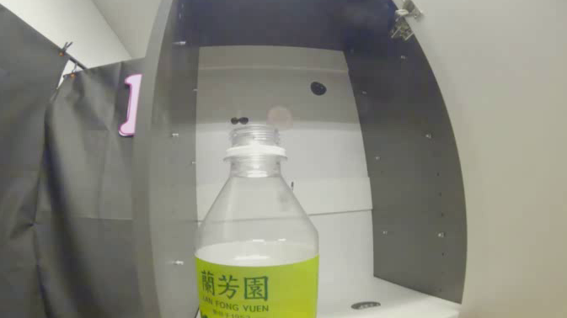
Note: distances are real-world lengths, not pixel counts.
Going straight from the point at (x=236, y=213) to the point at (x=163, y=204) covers 16 cm.
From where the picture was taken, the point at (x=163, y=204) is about 23 cm away.
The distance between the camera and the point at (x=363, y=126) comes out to 58 cm.
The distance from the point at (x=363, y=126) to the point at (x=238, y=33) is 36 cm.
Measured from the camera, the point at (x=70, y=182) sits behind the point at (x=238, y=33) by 18 cm.
